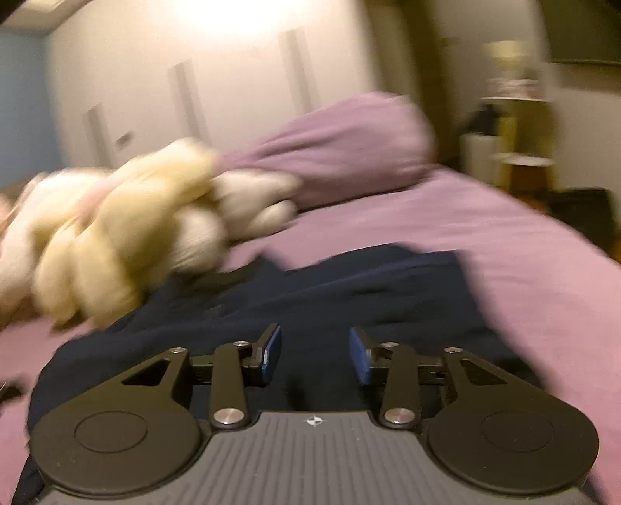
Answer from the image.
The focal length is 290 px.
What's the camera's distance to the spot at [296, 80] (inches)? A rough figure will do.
65 in
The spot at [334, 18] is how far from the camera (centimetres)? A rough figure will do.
145 cm
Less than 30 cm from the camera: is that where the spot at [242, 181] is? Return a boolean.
false
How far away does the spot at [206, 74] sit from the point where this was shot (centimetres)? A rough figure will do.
157 cm
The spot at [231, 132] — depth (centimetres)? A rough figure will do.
178 cm
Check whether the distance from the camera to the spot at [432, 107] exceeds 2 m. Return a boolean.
true
